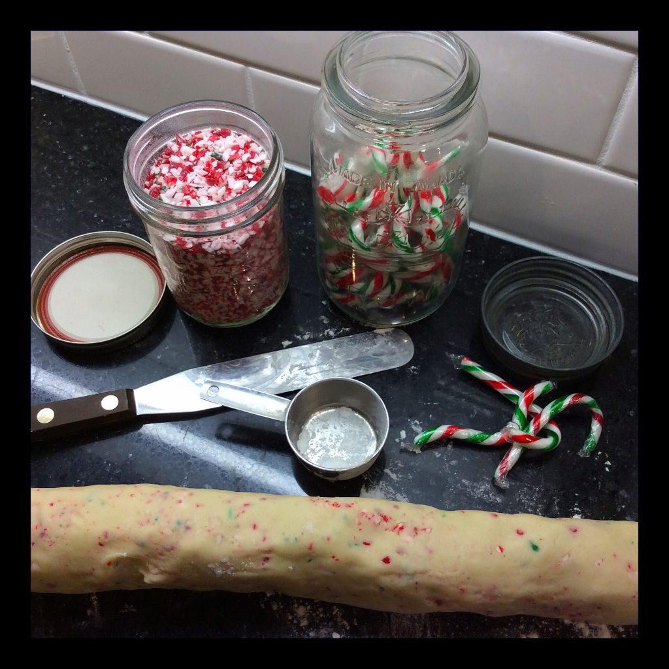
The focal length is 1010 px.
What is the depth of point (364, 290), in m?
0.548
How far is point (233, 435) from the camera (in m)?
0.544
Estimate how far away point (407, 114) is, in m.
0.472
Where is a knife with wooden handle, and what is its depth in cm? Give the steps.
Location: (230, 371)
Endpoints: (30, 424), (410, 342)
Size in the image = √((410 - 30)² + (424 - 342)²) = 389 px
True size ≈ 21.1 cm
Distance from the camera = focal length · true size / size in the image = 1010 · 21.1 / 389 = 54.8 cm
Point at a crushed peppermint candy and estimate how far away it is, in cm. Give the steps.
Location: (223, 253)
Endpoints: (199, 130), (240, 325)
Size in the image = √((240 - 199)² + (325 - 130)²) = 199 px
True size ≈ 10.4 cm
Distance from the camera = focal length · true size / size in the image = 1010 · 10.4 / 199 = 52.8 cm
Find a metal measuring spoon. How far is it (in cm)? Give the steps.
Location: (319, 422)
Endpoints: (202, 387), (385, 442)
Size in the image = √((385 - 202)² + (442 - 387)²) = 191 px
True size ≈ 10.1 cm
Distance from the camera = focal length · true size / size in the image = 1010 · 10.1 / 191 = 53.4 cm
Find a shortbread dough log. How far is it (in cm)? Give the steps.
Location: (335, 550)
Endpoints: (31, 531), (635, 573)
Size in the image = √((635 - 31)² + (573 - 531)²) = 605 px
True size ≈ 28.6 cm
Distance from the camera = focal length · true size / size in the image = 1010 · 28.6 / 605 = 47.7 cm
